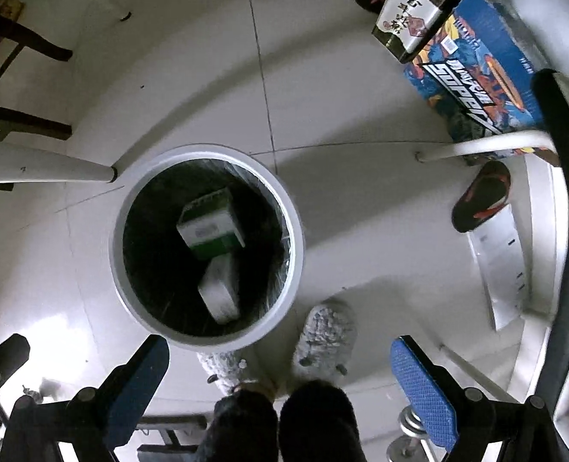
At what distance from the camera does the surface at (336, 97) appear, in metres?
0.514

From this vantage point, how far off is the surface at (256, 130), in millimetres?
520

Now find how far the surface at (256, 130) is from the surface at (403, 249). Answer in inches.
15.5

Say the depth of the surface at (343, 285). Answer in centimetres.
53.5

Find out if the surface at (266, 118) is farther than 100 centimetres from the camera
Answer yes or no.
no

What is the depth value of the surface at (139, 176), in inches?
10.5

